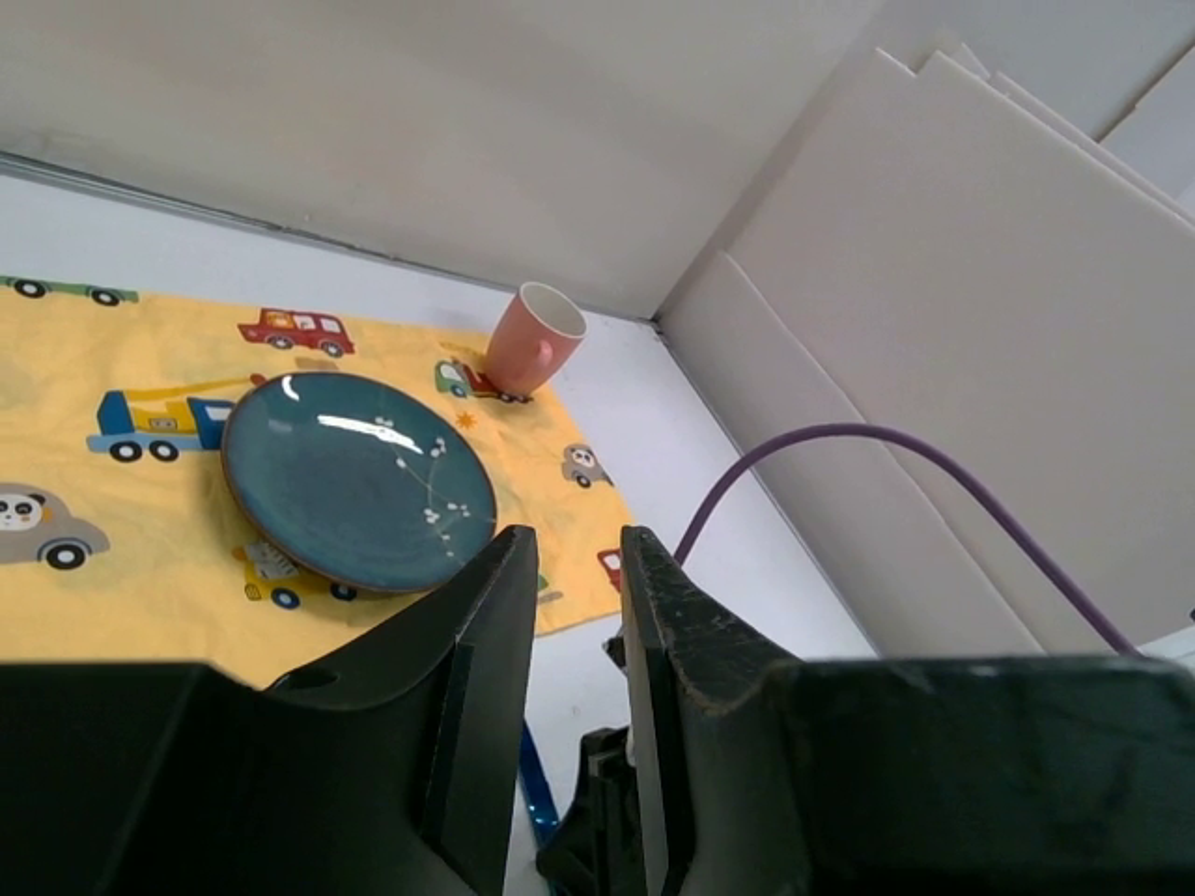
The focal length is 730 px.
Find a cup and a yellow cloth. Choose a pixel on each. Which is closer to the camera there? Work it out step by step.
Cup: at (542, 327), depth ≈ 70.9 cm
Yellow cloth: at (172, 588), depth ≈ 43.5 cm
Compare the depths: 43.5 < 70.9
Answer: yellow cloth
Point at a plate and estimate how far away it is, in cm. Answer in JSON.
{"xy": [346, 471], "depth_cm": 56.6}
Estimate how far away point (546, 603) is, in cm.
60.4
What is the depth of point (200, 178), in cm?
68.9
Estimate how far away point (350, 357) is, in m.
0.669
